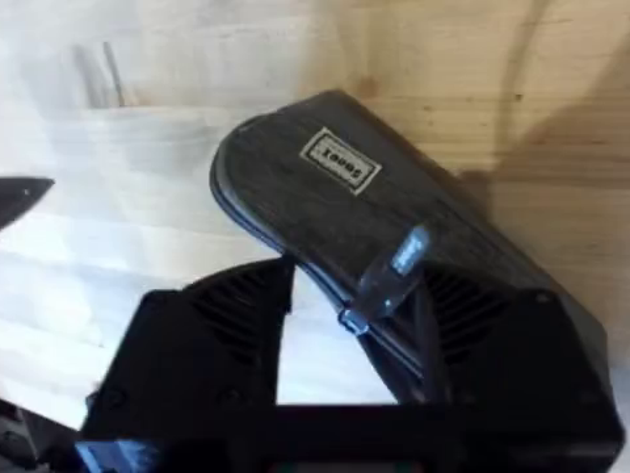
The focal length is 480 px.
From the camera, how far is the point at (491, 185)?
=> 9.8 inches.
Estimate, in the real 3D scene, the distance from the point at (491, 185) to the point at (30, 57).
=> 14.7 inches.
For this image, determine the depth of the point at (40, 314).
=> 21.0 inches.
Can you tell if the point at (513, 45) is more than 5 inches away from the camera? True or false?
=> True.
